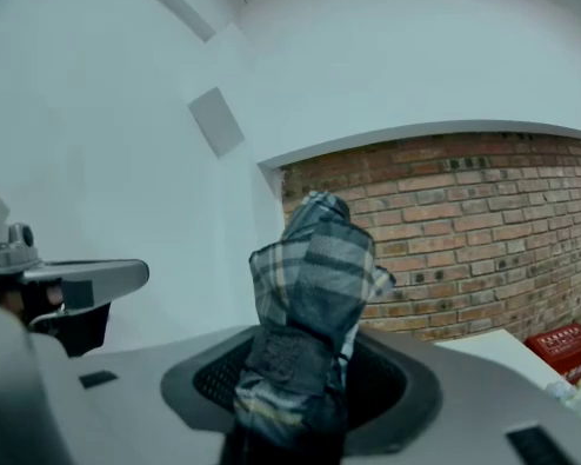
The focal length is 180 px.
Question: Is the spot at pixel (x=154, y=245) or is the umbrella at (x=311, y=303) the farther one from the camera?
Answer: The spot at pixel (x=154, y=245).

Question: dist the umbrella at (x=311, y=303) to the spot at pixel (x=455, y=206), in millimeters?
Answer: Roughly 773 millimetres.

Question: How far does the camera sit from the spot at pixel (x=446, y=241), in millimeters?
Answer: Roughly 532 millimetres.

Question: Camera-to-spot at pixel (x=365, y=263) range, in millimeters?
Answer: Roughly 79 millimetres.

Question: Any idea how far the spot at pixel (x=154, y=245) is from the spot at pixel (x=406, y=185), in millimeters?
Answer: Roughly 858 millimetres.

